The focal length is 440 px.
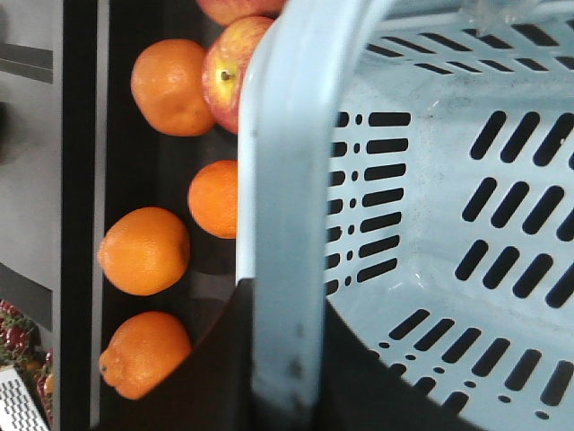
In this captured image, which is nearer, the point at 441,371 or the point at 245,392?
the point at 245,392

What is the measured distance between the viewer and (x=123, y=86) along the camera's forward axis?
477 millimetres

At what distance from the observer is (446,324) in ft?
0.912

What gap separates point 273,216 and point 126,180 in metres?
0.459

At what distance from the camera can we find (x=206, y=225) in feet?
1.275

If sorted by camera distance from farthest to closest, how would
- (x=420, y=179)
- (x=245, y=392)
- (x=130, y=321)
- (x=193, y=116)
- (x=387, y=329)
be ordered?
(x=130, y=321), (x=193, y=116), (x=420, y=179), (x=387, y=329), (x=245, y=392)

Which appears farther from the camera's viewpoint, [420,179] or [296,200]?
[420,179]

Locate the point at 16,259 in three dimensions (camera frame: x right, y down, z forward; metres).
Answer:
(-0.484, 0.119, 0.835)

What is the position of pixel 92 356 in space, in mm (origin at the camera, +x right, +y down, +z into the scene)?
(-214, 186, 523)

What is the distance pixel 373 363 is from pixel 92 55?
567 millimetres

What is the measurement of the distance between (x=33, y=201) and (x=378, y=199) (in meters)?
0.680

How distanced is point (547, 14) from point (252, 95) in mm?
105

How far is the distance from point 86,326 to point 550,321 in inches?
21.60

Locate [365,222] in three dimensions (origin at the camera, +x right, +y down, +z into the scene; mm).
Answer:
(57, 17, 286)

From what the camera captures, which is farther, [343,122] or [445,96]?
[445,96]

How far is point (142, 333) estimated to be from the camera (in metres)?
0.476

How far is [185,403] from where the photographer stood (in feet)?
0.211

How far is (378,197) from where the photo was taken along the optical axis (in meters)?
0.290

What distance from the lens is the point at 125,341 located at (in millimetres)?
472

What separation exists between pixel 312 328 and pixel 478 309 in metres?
0.249

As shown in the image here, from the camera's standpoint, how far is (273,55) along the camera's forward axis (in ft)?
0.256

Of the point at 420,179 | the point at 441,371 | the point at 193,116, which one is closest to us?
the point at 441,371

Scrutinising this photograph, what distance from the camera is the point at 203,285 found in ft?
1.631
